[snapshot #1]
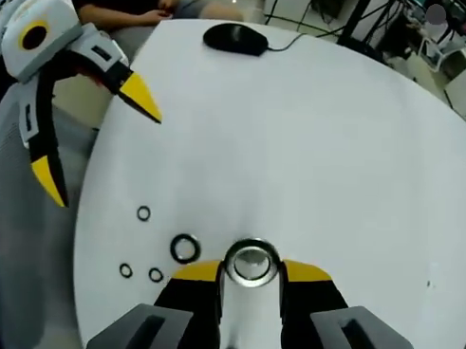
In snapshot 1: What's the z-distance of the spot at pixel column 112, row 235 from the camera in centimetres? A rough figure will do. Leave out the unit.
21
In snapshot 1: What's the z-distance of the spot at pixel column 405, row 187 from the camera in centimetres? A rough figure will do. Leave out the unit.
24
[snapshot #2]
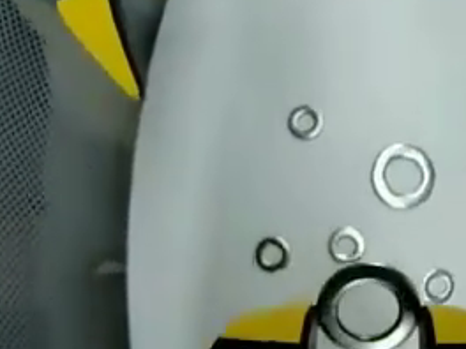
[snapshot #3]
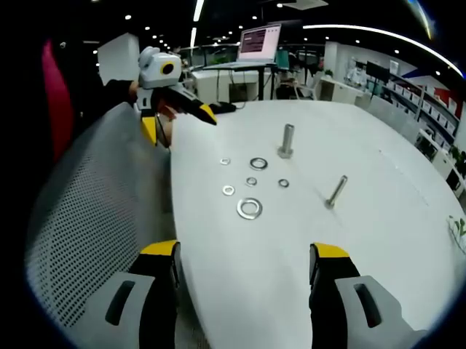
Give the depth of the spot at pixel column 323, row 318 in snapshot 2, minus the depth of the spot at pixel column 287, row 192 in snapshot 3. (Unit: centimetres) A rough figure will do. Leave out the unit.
-11
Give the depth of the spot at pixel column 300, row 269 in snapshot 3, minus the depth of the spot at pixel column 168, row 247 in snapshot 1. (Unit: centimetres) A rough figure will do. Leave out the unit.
-6
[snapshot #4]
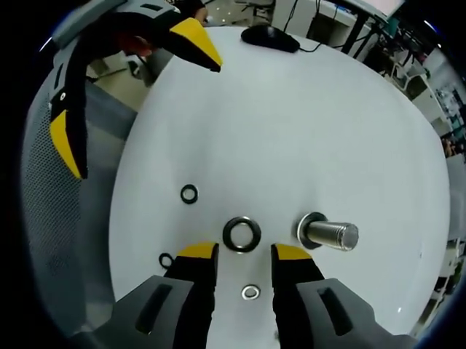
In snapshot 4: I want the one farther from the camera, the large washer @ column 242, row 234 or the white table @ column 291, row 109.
white table
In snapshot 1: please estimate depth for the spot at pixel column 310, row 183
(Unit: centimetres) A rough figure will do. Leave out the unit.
24
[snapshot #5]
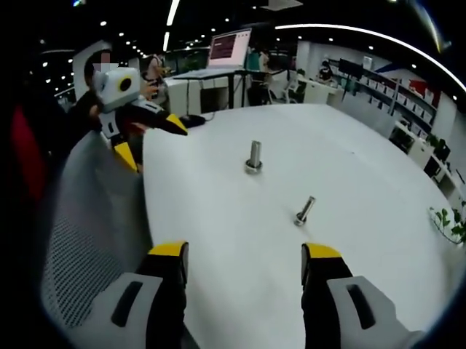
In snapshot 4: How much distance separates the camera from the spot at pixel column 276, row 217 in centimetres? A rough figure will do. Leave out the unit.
14
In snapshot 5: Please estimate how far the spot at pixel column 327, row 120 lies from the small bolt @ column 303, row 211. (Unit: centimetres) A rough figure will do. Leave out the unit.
64
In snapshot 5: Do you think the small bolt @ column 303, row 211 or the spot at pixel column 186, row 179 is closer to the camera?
small bolt @ column 303, row 211
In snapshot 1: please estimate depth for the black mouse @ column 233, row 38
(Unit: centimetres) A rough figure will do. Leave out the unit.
28
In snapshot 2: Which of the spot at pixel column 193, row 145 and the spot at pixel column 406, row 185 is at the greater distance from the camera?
spot at pixel column 193, row 145
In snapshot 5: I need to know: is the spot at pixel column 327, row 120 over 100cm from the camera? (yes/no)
No
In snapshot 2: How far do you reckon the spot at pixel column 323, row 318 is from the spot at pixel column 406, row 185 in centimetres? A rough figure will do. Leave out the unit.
10
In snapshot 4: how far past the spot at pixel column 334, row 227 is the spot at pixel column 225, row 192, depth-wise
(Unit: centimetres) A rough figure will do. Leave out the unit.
6
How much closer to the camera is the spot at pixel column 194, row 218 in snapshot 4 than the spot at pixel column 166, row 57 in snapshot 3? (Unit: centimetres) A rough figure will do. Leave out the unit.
2
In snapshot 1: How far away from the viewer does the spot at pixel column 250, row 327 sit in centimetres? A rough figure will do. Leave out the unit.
19
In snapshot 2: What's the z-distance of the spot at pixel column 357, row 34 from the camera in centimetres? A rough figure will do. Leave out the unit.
21
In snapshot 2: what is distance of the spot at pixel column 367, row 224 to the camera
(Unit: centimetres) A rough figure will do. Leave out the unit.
19
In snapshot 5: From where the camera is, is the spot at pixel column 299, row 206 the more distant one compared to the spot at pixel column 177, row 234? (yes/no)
Yes
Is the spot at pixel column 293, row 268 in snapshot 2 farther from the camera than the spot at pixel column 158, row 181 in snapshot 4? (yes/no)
Yes
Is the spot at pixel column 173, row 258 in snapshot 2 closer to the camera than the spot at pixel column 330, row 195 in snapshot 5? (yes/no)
Yes
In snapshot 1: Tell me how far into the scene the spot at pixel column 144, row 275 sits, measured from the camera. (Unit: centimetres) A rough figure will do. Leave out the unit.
20
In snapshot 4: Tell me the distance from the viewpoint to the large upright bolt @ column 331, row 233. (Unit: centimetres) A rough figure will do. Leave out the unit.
9
